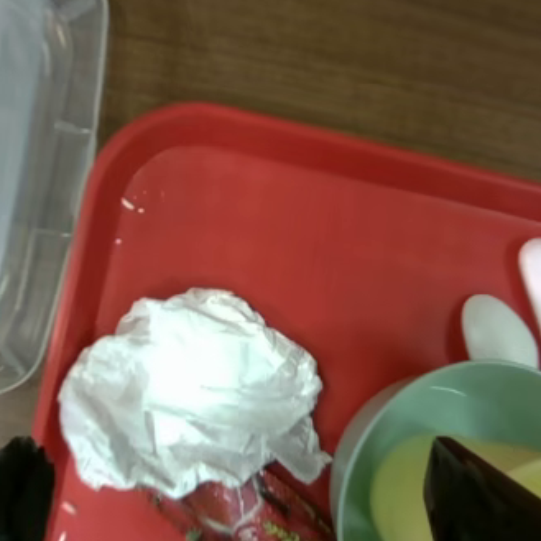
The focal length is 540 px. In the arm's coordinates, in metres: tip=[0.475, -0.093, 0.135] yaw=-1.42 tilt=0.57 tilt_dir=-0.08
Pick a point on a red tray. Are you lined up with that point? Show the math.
Red tray: at (349, 231)
Going straight down, the gripper lands at: (192, 388)
Error right in the picture ≈ 0.073 m
Error up in the picture ≈ 0.070 m
Picture right, in the arm's axes = (cos(yaw), sin(yaw)) = (cos(-1.42), sin(-1.42)) = (0.150, -0.989)
Picture up, in the arm's axes = (-sin(yaw), cos(yaw)) = (0.989, 0.150)
Move = error right × picture right + error up × picture up = 0.073 × (0.150, -0.989) + 0.070 × (0.989, 0.150) = (0.080, -0.062) m
Goal = tip + move = (0.475, -0.093) + (0.080, -0.062) = (0.555, -0.155) m
Length of the move = √(0.080² + (-0.062)²) = 0.101 m
Lined up (within 0.02 m)? 0.101 ≥ 0.02, so no
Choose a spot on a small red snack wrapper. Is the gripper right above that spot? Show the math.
Small red snack wrapper: at (250, 528)
Going straight down, the gripper lands at: (192, 388)
Error right in the picture ≈ 0.026 m
Error up in the picture ≈ -0.062 m
Picture right, in the arm's axes = (cos(yaw), sin(yaw)) = (cos(-1.42), sin(-1.42)) = (0.150, -0.989)
Picture up, in the arm's axes = (-sin(yaw), cos(yaw)) = (0.989, 0.150)
Move = error right × picture right + error up × picture up = 0.026 × (0.150, -0.989) + (-0.062) × (0.989, 0.150) = (-0.057, -0.035) m
Goal = tip + move = (0.475, -0.093) + (-0.057, -0.035) = (0.418, -0.128) m
Length of the move = √((-0.057)² + (-0.035)²) = 0.067 m
Lined up (within 0.02 m)? 0.067 ≥ 0.02, so no
